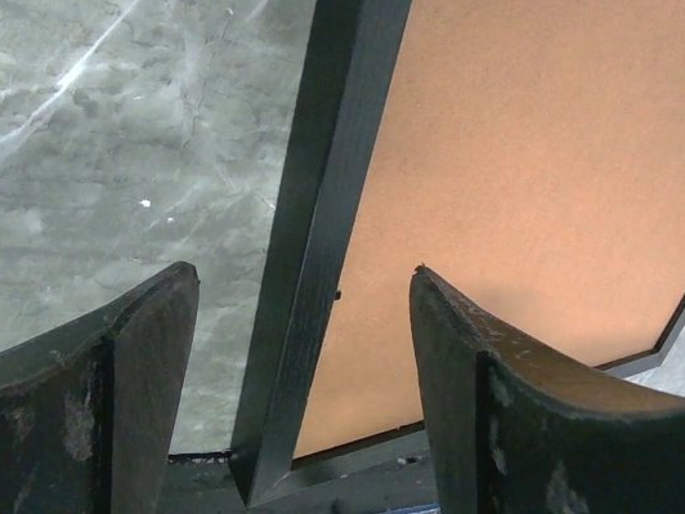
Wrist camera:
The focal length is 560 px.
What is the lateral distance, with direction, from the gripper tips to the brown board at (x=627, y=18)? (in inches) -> Probably 5.1 in to the right.
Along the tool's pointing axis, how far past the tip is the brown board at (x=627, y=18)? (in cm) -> 12.5 cm in the pointing direction.
